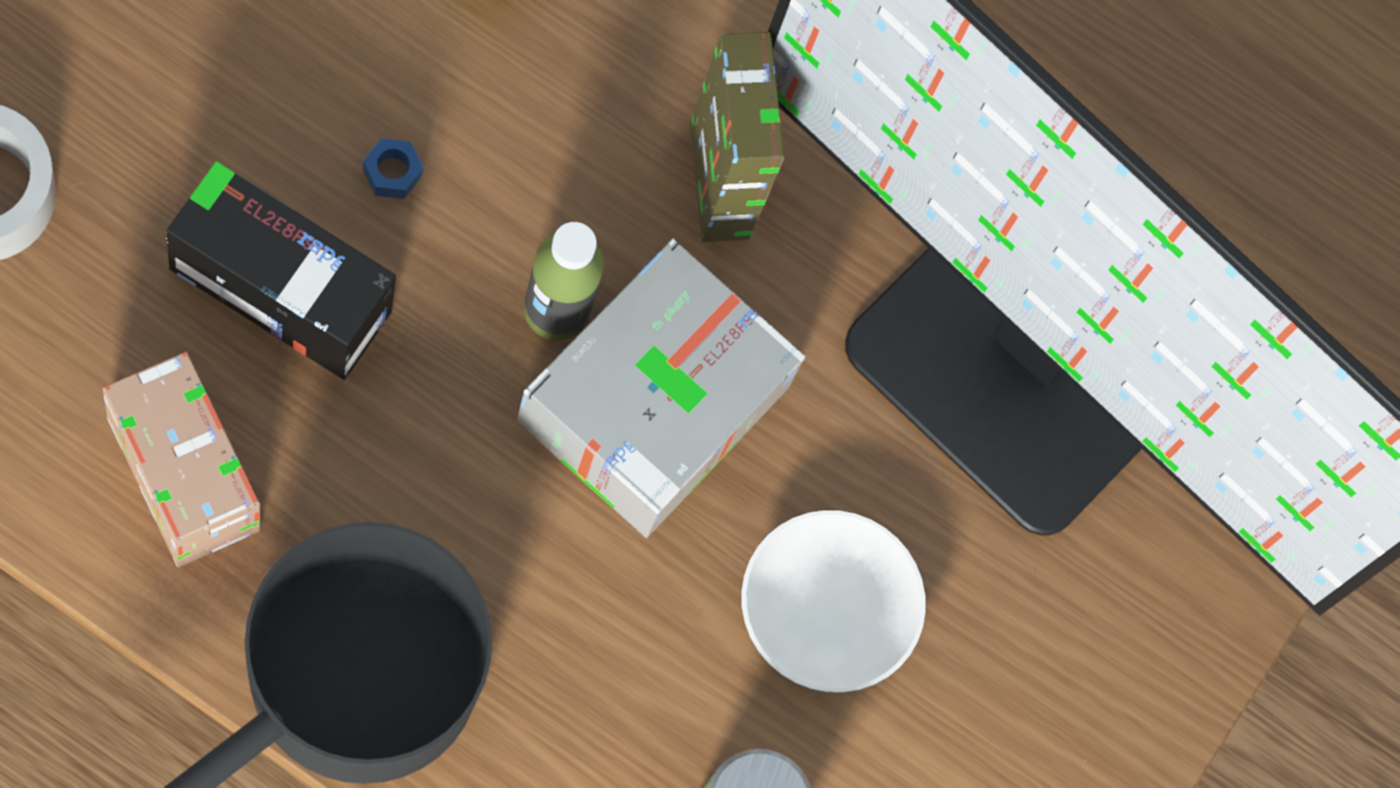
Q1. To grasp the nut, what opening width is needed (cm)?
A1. 4 centimetres.

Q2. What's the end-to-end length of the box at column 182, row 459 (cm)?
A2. 14 centimetres.

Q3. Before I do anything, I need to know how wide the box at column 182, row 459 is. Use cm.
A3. 7 centimetres.

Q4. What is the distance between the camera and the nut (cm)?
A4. 255 centimetres.

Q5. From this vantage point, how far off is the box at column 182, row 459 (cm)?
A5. 239 centimetres.

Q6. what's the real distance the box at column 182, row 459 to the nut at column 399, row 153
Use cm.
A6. 31 centimetres.

